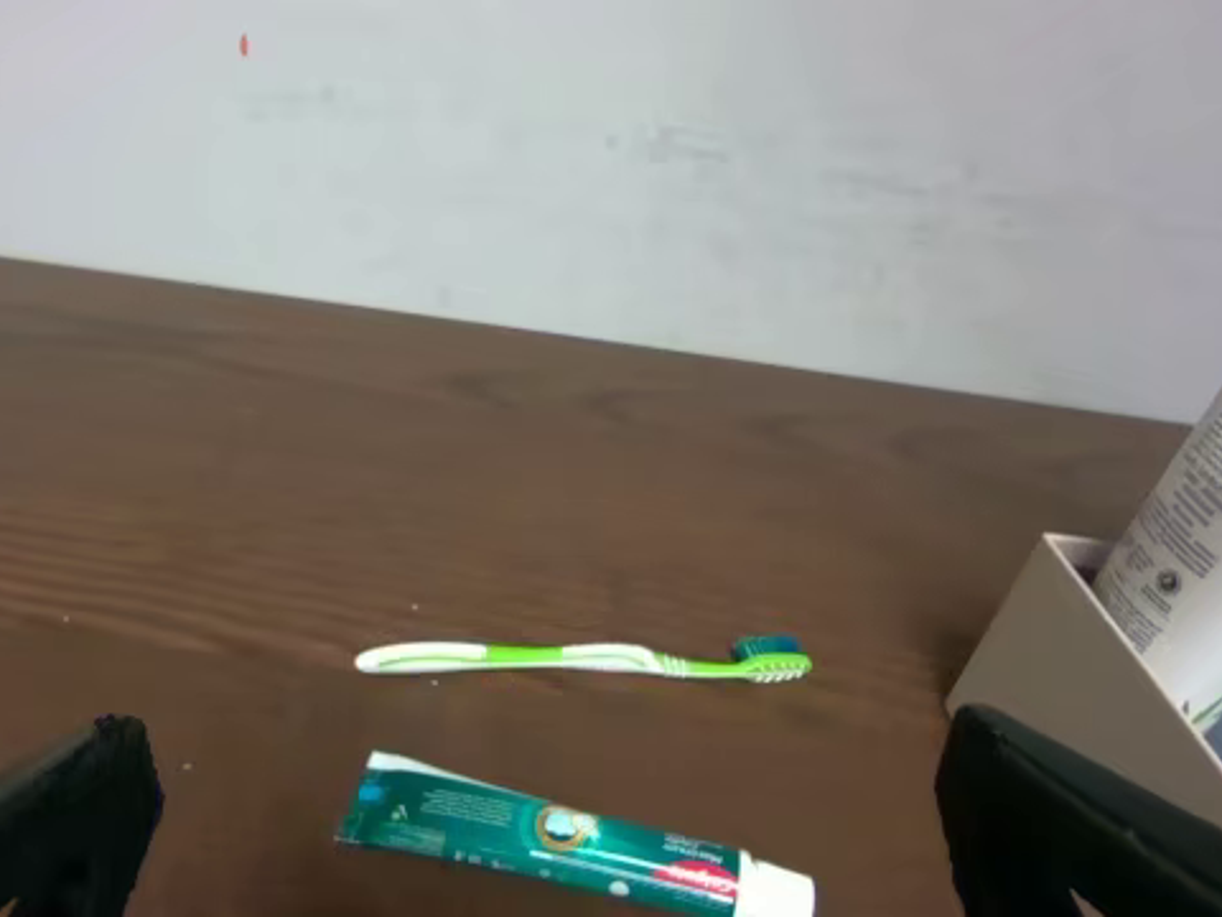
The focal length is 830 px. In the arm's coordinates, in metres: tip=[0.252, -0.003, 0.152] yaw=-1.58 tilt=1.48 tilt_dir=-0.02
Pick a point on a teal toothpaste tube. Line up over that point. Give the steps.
Teal toothpaste tube: at (434, 813)
Going straight down, the gripper lands: below the image
Offset right in the image ≈ -0.005 m
Offset up in the image ≈ 0.099 m
Image right, in the arm's axes = (cos(yaw), sin(yaw)) = (cos(-1.58), sin(-1.58)) = (-0.009, -1.000)
Image up, in the arm's axes = (-sin(yaw), cos(yaw)) = (1.000, -0.009)
Move = offset right × image right + offset up × image up = -0.005 × (-0.009, -1.000) + 0.099 × (1.000, -0.009) = (0.099, 0.004) m
New position = tip + move = (0.252, -0.003) + (0.099, 0.004) = (0.351, 0.001) m
Length of the move = √(0.099² + 0.004²) = 0.099 m
Lined up already (within 0.02 m)? 0.099 ≥ 0.02, so no
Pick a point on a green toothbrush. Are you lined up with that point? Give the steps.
Green toothbrush: at (767, 661)
Going straight down, the gripper lands: below the image
Offset right in the image ≈ 0.127 m
Offset up in the image ≈ 0.189 m
Image right, in the arm's axes = (cos(yaw), sin(yaw)) = (cos(-1.58), sin(-1.58)) = (-0.009, -1.000)
Image up, in the arm's axes = (-sin(yaw), cos(yaw)) = (1.000, -0.009)
Move = offset right × image right + offset up × image up = 0.127 × (-0.009, -1.000) + 0.189 × (1.000, -0.009) = (0.188, -0.129) m
New position = tip + move = (0.252, -0.003) + (0.188, -0.129) = (0.440, -0.132) m
Length of the move = √(0.188² + (-0.129)²) = 0.228 m
Lined up (within 0.02 m)? 0.228 ≥ 0.02, so no
